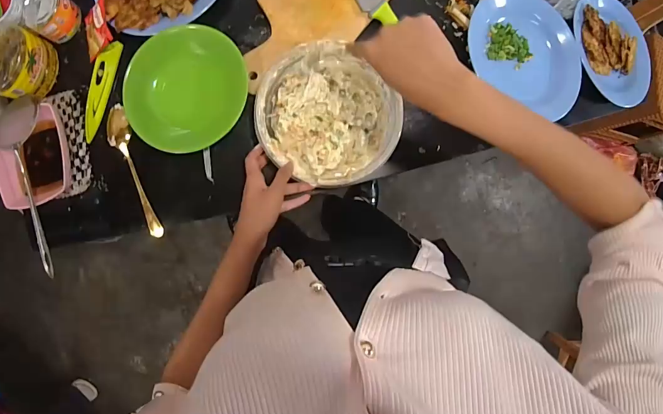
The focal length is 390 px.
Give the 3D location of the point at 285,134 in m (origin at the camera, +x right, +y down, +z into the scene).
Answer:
(-0.062, -0.097, 0.510)

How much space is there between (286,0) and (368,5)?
119mm

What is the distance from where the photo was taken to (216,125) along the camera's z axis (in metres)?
0.48

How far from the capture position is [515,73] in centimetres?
54.1

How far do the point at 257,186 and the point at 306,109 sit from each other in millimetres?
133

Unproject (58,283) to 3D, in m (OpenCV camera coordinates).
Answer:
(-1.077, 0.348, 1.247)

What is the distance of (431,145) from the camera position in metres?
0.55

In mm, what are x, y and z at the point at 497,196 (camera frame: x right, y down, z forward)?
(639, -25, 1390)

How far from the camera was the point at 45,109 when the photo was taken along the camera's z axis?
1.463ft

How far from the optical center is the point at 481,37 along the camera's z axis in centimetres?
51.6

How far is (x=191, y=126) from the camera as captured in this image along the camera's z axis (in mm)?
473

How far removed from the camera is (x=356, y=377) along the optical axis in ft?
0.69

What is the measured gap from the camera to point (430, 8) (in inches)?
20.71

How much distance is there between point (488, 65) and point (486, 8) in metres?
0.09

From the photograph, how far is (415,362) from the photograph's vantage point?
8.45 inches
